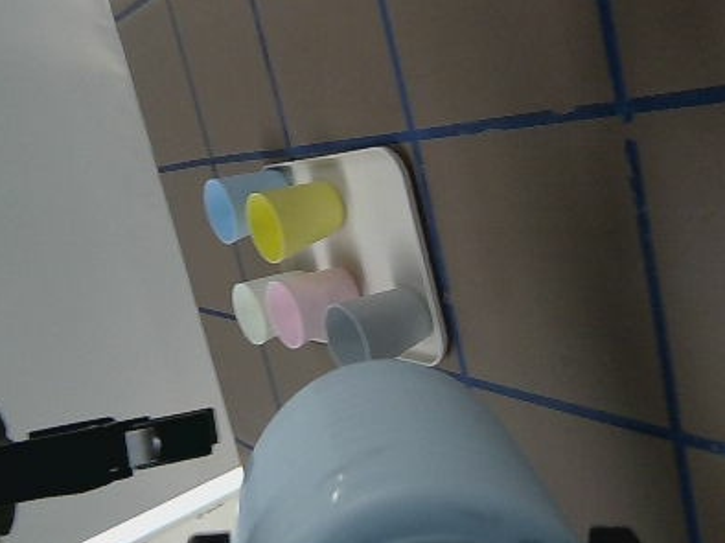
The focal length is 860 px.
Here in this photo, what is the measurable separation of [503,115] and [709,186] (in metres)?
0.18

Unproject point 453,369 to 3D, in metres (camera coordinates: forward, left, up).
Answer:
(0.834, -0.088, -0.095)

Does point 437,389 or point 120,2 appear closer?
point 437,389

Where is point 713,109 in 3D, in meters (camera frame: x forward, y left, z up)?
(0.509, -0.207, 0.096)

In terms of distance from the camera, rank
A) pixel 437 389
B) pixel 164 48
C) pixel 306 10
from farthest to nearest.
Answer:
pixel 164 48 → pixel 306 10 → pixel 437 389

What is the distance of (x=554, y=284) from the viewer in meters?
0.67

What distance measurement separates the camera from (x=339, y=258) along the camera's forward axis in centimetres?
94.9

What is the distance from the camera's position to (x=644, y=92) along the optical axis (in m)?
0.55

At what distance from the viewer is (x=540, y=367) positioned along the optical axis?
2.366 ft

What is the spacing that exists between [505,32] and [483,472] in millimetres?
545

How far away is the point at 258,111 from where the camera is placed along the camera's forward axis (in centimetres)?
100.5

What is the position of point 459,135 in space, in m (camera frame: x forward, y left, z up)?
(0.711, -0.080, 0.113)

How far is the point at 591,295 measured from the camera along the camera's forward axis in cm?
64.4

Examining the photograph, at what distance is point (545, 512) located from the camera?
0.426 ft

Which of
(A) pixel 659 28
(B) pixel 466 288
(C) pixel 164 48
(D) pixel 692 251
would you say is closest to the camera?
(A) pixel 659 28

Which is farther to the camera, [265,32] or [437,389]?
[265,32]

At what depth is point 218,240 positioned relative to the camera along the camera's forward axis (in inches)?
49.07

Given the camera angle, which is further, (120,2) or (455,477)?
(120,2)

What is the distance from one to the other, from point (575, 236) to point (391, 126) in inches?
8.91

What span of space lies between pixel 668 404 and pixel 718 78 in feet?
0.78

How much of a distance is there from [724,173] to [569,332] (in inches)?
7.84

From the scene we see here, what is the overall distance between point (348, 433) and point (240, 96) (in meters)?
0.93

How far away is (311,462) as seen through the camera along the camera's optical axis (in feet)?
0.47
